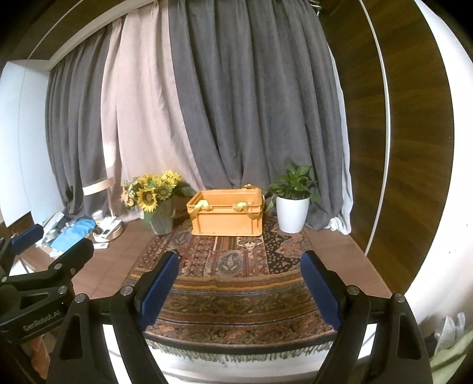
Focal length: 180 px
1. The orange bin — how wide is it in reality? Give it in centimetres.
29
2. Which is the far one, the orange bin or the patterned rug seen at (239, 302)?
orange bin
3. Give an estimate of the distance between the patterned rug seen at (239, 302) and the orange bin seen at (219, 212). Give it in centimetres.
36
